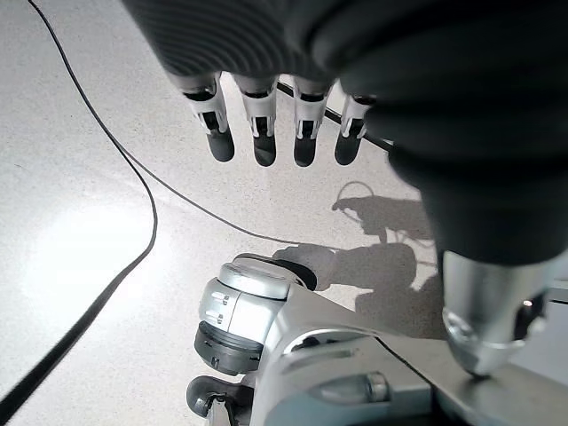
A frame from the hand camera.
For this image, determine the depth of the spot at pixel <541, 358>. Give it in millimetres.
Approx. 434 mm.
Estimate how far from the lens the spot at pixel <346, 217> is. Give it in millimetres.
Approx. 650 mm.
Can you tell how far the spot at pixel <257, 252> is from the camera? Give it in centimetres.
Approx. 58.6 cm.
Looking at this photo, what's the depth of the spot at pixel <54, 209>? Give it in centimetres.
Approx. 50.8 cm.
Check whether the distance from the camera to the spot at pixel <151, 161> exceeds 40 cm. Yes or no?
Yes.
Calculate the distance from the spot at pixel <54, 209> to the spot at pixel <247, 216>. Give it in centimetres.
Approx. 35.5 cm.
